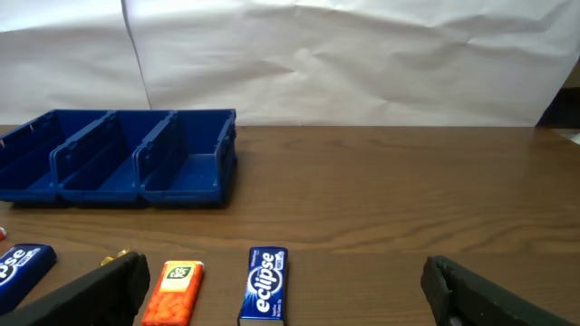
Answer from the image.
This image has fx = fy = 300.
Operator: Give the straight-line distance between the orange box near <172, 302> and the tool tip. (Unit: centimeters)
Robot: 20.4 centimetres
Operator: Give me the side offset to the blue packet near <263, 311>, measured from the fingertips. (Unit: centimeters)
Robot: 2.2 centimetres left
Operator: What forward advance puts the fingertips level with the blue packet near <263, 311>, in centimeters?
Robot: 8.1 centimetres
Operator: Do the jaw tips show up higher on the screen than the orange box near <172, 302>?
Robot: yes
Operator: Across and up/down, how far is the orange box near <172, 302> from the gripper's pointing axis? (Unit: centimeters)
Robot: 10.2 centimetres left, then 15.1 centimetres down
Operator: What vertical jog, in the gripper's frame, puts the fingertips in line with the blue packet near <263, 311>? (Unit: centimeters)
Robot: 14.4 centimetres down
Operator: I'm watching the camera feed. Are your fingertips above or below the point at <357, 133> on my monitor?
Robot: below
